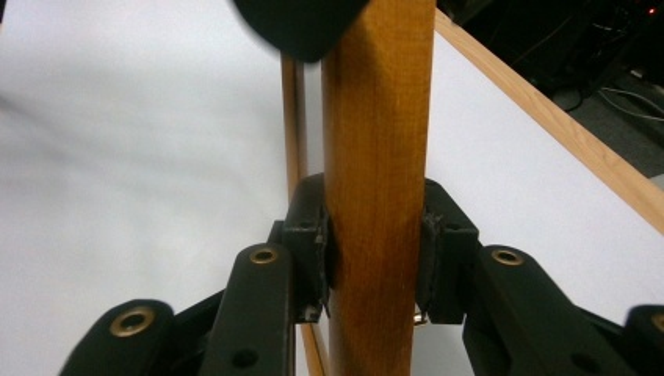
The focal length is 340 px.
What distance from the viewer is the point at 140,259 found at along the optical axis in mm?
223

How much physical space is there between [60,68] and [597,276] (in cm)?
51.1

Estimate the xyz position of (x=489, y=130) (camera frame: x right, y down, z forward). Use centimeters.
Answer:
(16.3, -5.8, 34.9)

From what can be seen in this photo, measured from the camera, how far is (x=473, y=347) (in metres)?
0.073

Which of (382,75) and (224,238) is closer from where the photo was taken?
(382,75)

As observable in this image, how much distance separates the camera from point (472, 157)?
1.055 feet

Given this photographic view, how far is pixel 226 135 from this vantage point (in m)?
0.303

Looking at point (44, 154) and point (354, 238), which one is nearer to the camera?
point (354, 238)

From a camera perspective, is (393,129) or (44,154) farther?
(44,154)

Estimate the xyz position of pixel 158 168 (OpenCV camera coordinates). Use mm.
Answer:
(-138, -15, 272)

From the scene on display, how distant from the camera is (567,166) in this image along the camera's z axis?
32.9cm

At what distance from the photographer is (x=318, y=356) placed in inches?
7.67

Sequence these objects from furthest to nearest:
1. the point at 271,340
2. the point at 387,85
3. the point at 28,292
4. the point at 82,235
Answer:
the point at 82,235
the point at 28,292
the point at 387,85
the point at 271,340

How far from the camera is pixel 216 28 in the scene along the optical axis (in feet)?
1.348

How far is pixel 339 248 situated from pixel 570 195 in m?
0.306

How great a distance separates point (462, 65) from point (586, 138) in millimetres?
167

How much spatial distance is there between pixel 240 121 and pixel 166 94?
0.081 m

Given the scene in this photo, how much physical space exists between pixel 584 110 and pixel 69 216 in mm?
1939

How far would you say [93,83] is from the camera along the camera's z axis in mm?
326

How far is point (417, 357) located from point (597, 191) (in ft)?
0.797

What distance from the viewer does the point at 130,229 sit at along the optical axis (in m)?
0.236

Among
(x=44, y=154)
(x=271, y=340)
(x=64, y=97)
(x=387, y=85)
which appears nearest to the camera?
(x=271, y=340)

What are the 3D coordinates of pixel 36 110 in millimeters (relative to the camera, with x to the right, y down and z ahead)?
(-258, -68, 296)
